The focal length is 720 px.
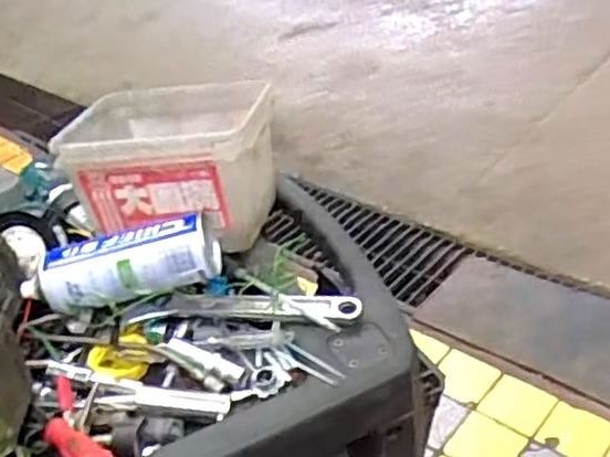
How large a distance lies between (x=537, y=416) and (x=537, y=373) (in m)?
0.154

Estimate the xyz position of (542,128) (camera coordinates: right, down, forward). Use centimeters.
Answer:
(92.4, -39.0, 278.6)

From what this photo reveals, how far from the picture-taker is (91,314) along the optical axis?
722 mm

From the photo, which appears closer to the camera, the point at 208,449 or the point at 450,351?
the point at 208,449

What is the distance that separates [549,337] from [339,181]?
42.82 inches

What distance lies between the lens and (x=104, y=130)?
31.34 inches

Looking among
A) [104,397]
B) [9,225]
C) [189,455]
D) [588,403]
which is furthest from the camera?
[588,403]

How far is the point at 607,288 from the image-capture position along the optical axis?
2075 millimetres

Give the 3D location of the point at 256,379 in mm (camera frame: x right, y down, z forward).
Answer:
(-43, 134, 645)

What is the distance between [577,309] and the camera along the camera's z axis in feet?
6.537

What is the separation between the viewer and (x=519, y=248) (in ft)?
7.475

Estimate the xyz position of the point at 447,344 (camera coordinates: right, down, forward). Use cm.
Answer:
(38.6, 31.7, 194.9)

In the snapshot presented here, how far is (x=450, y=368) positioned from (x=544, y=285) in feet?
1.515

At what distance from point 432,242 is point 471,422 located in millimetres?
787

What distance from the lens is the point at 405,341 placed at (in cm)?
65.1

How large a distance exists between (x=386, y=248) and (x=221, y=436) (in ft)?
6.027

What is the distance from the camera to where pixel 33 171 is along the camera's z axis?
0.837 meters

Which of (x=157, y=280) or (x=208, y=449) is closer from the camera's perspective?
(x=208, y=449)

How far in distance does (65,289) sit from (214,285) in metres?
0.144

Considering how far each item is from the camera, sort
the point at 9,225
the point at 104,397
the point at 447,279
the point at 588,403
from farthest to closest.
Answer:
the point at 447,279 > the point at 588,403 > the point at 9,225 > the point at 104,397

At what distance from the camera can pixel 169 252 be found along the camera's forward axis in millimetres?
670

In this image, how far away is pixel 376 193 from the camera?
2.663 m

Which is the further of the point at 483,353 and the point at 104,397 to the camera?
the point at 483,353
